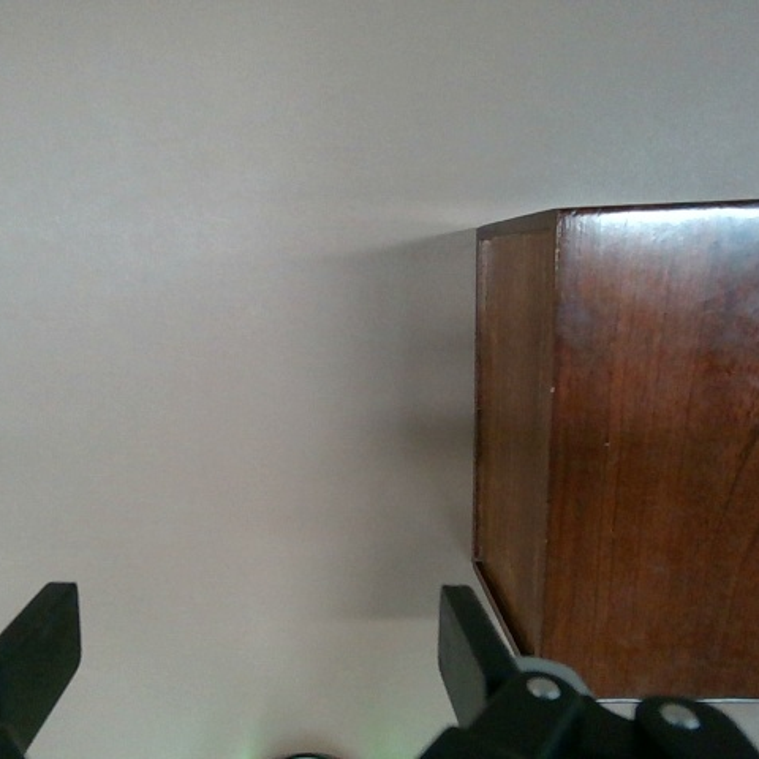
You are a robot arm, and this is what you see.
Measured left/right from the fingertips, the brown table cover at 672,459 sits 0.256 m to the right.
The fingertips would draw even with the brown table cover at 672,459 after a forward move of 0.236 m.
